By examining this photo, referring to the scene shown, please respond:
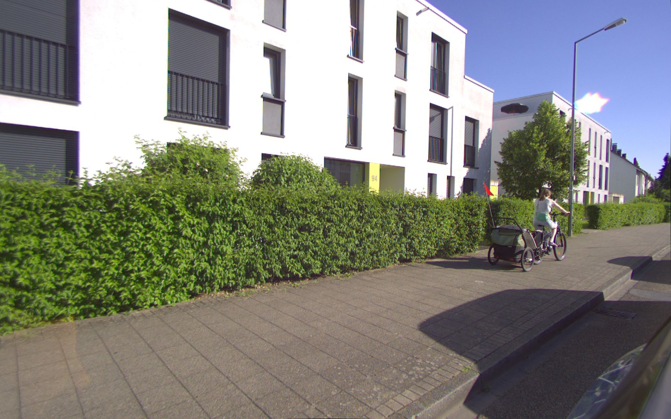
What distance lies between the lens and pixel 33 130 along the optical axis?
6330 mm

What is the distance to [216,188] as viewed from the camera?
16.4ft

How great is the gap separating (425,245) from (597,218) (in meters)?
18.1

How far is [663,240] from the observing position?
14069 millimetres

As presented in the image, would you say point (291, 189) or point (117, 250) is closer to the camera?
point (117, 250)

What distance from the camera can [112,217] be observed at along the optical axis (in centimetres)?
395

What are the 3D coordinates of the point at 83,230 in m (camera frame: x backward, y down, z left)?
(-3.78, 0.26, 2.70)

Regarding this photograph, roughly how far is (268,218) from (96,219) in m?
2.18

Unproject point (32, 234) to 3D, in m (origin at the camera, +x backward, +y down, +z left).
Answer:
(-3.52, 0.28, 3.03)

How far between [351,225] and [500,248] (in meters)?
3.44

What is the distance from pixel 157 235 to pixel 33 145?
415 cm

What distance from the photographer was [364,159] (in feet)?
38.9

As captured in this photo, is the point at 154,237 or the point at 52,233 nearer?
the point at 52,233

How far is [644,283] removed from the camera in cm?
699

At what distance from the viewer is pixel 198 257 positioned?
15.2 feet

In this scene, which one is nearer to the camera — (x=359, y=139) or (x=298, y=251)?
(x=298, y=251)

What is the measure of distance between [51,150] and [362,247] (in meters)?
6.13

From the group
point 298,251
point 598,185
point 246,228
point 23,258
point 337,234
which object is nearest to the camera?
point 23,258

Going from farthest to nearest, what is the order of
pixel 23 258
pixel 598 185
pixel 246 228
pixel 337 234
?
pixel 598 185 → pixel 337 234 → pixel 246 228 → pixel 23 258

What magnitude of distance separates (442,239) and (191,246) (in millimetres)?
6144

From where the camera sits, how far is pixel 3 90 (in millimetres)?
5896

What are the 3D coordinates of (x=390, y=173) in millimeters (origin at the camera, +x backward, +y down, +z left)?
(-13964, -1245, -2391)

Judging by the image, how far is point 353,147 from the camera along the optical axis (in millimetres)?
11439
